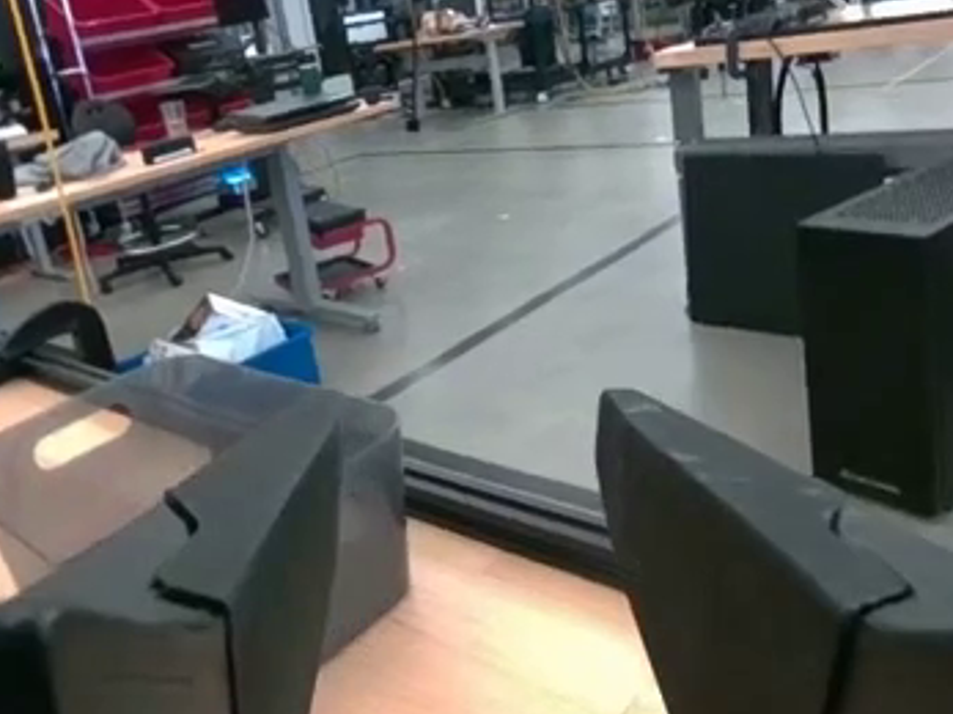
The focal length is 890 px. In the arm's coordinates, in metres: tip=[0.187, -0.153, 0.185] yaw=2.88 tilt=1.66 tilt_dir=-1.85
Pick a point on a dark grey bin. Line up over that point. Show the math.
Dark grey bin: pixel (196, 402)
Spot straight below the gripper: below the picture
Error right in the picture ≈ -0.143 m
Error up in the picture ≈ 0.362 m
Picture right, in the arm's axes = (cos(yaw), sin(yaw)) = (cos(2.88), sin(2.88)) = (-0.966, 0.259)
Picture up, in the arm's axes = (-sin(yaw), cos(yaw)) = (-0.259, -0.966)
Move = error right × picture right + error up × picture up = -0.143 × (-0.966, 0.259) + 0.362 × (-0.259, -0.966) = (0.044, -0.387) m
Target = tip + move = (0.187, -0.153) + (0.044, -0.387) = (0.231, -0.540) m
Length of the move = √(0.044² + (-0.387)²) = 0.389 m
Lined up before the move (within 0.02 m)? 0.389 ≥ 0.02, so no
